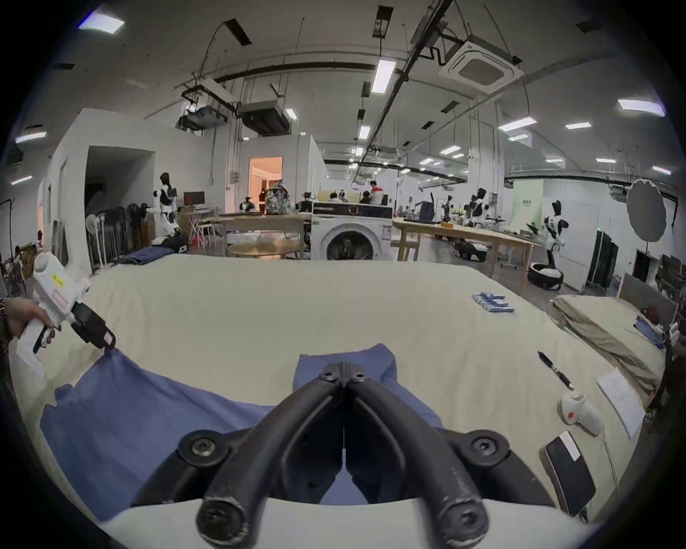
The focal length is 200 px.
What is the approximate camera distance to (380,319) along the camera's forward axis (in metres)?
0.493

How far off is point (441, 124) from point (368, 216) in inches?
366.20

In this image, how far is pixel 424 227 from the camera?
1.474 meters

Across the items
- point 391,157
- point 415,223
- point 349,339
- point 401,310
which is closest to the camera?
point 349,339

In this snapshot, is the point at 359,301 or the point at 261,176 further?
the point at 261,176

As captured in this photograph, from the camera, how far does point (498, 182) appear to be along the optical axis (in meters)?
4.894

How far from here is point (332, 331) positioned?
43.8 centimetres

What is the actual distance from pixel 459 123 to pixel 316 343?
8517mm

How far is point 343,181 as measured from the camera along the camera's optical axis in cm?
809.5

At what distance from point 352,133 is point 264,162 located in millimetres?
4094

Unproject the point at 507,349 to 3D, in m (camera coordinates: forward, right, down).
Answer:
(0.357, 0.392, 0.178)

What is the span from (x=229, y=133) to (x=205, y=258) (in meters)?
6.176

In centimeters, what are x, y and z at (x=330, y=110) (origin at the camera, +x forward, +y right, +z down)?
(682.1, -53.6, -695.7)

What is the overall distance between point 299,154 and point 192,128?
360.2 cm

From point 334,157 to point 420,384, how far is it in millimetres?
9214

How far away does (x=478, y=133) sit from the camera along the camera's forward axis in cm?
458.2

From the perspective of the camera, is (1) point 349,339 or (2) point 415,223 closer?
(1) point 349,339

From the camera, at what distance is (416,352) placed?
1.233 feet

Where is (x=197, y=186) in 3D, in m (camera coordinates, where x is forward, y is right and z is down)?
(4.574, -4.254, -2.561)

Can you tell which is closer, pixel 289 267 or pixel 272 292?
pixel 272 292

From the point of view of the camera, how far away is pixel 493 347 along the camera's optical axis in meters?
0.372

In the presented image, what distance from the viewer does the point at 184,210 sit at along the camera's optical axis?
12.946 feet

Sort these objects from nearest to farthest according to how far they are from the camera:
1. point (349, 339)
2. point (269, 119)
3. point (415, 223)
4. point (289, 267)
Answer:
point (349, 339), point (289, 267), point (415, 223), point (269, 119)
